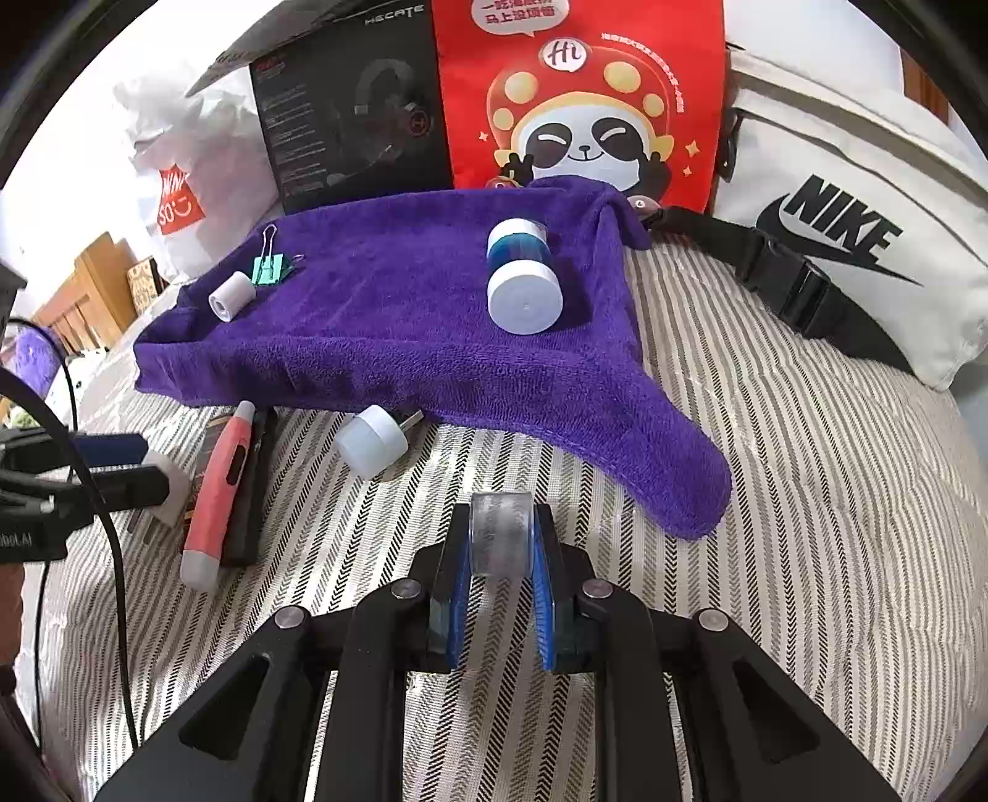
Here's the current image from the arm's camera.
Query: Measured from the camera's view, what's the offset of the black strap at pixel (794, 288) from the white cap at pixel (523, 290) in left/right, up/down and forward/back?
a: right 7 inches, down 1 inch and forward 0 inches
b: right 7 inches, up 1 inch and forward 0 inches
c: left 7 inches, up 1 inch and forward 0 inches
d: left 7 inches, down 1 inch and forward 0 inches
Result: b
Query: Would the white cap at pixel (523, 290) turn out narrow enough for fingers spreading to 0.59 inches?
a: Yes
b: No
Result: b
